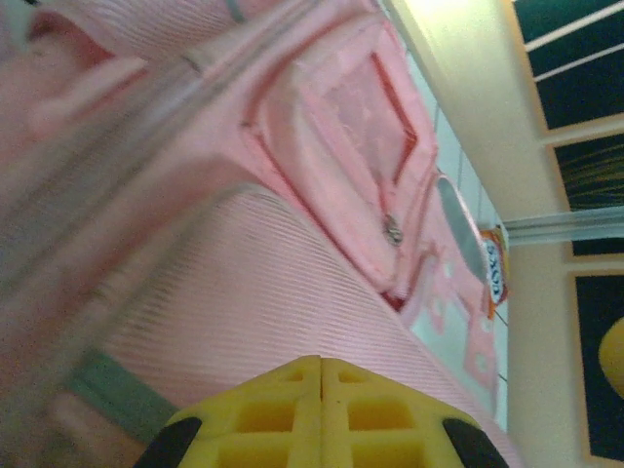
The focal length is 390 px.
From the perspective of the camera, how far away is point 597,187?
2.236 feet

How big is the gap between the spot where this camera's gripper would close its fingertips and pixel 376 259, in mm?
103

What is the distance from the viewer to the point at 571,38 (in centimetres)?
46.0

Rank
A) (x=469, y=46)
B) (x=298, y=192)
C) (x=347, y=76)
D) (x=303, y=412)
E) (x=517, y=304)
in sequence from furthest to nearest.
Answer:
(x=517, y=304)
(x=469, y=46)
(x=347, y=76)
(x=298, y=192)
(x=303, y=412)

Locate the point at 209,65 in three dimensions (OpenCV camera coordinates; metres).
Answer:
(-0.037, -0.062, 0.139)

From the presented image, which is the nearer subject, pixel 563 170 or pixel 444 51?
pixel 444 51

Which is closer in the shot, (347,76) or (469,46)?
(347,76)

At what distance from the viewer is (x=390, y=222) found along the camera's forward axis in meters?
0.210

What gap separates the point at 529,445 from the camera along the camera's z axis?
2.158 feet

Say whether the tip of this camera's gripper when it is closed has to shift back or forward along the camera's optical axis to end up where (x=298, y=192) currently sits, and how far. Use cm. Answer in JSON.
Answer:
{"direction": "forward", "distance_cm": 6.8}

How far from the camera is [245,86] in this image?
5.88 inches

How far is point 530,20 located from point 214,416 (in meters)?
0.554

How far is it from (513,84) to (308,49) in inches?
18.45

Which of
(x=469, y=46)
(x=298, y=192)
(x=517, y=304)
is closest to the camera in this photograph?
(x=298, y=192)

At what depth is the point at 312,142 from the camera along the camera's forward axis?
0.162m

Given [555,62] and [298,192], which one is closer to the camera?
[298,192]

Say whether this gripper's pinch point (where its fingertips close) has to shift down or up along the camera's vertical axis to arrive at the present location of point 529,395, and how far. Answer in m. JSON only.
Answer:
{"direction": "down", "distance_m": 0.253}

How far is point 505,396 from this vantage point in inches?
26.13

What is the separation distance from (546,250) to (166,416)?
2.859 feet

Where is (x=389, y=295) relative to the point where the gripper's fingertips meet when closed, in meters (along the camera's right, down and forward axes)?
(0.040, -0.003, 0.107)

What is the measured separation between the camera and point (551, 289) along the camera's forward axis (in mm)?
752

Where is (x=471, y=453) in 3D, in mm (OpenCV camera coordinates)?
(23, 31, 54)

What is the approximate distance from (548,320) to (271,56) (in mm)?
776

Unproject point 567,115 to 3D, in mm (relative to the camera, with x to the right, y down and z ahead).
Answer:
(377, -176, 559)

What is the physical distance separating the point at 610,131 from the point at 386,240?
1.875 ft

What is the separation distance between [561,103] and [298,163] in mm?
551

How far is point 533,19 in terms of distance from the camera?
1.469ft
